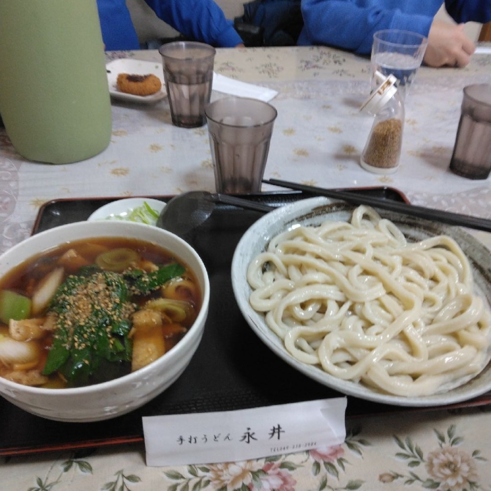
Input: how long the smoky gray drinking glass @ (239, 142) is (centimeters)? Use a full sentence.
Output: In the real world, the longest dimension of the smoky gray drinking glass @ (239, 142) is about 9.4 cm.
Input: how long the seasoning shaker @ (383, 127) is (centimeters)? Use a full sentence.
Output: In the real world, the longest dimension of the seasoning shaker @ (383, 127) is about 10.8 cm.
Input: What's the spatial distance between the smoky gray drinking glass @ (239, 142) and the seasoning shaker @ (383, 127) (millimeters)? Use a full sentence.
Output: In the real scene, the smoky gray drinking glass @ (239, 142) and the seasoning shaker @ (383, 127) are separated by 173 mm, point to point.
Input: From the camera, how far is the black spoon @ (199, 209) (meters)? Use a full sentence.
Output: The camera is separated from the black spoon @ (199, 209) by 0.571 m.
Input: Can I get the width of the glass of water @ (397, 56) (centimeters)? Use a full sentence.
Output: A gripper closing on the glass of water @ (397, 56) needs an opening of about 6.8 cm.
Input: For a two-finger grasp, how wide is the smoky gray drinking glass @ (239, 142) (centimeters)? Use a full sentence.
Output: Side to side, the width of the smoky gray drinking glass @ (239, 142) is about 5.9 cm.
